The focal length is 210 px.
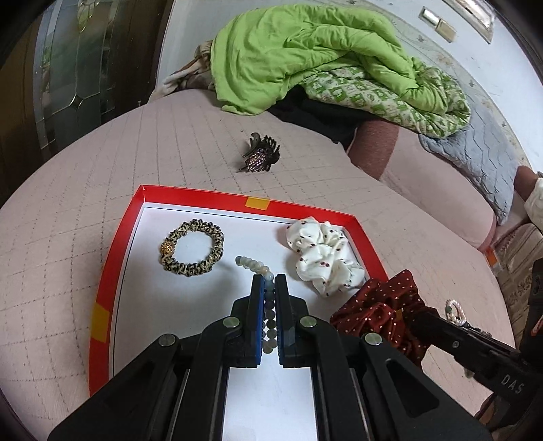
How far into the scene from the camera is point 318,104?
48.5 centimetres

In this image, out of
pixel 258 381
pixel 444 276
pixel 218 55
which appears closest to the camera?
pixel 258 381

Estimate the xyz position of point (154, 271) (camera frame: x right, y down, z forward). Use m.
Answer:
(-0.096, 0.037, 0.151)

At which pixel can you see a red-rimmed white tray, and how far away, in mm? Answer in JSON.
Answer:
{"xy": [115, 258], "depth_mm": 130}

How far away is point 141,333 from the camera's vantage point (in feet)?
0.380

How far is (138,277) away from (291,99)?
1.800 ft

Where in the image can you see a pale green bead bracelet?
(253, 265)

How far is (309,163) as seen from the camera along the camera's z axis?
390 mm

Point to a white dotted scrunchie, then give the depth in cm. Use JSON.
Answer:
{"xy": [322, 254], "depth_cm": 19.0}

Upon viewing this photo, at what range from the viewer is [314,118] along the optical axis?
507mm

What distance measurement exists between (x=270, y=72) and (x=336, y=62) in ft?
0.732

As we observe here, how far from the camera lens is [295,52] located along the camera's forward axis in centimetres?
38.0

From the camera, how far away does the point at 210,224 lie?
0.635 ft

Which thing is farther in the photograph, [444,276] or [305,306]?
[444,276]

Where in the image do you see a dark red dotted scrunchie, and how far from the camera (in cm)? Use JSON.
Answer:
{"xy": [380, 305], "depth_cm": 11.8}

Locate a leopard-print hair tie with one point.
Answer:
[193,248]

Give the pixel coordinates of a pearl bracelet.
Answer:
[455, 310]

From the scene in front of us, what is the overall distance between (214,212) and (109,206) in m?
0.124

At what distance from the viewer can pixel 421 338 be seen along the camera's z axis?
10.0cm

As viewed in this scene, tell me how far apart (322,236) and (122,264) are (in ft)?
0.630

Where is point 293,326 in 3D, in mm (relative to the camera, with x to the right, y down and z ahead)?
(9, 40, 76)

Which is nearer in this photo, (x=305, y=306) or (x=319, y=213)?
(x=305, y=306)

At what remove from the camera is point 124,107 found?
23.38 inches
